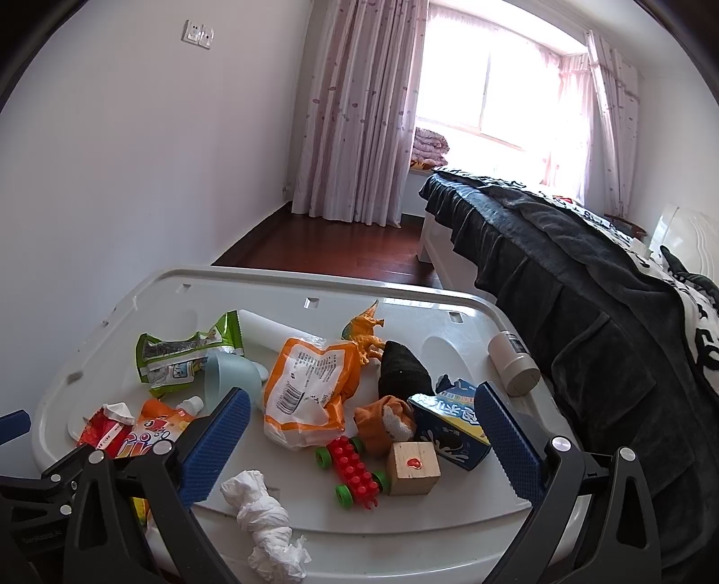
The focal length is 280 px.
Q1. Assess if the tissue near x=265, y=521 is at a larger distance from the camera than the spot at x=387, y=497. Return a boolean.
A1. False

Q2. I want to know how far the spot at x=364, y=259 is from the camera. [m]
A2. The camera is 1.438 meters from the spot at x=364, y=259.

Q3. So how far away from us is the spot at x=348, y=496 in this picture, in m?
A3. 0.171 meters from the camera.

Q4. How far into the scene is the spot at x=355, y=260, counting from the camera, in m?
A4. About 1.414 meters.

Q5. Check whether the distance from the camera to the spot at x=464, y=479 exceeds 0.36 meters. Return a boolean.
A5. False

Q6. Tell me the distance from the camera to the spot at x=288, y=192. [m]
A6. 1.848 meters from the camera.

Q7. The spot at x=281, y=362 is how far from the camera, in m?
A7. 0.259 meters or so.

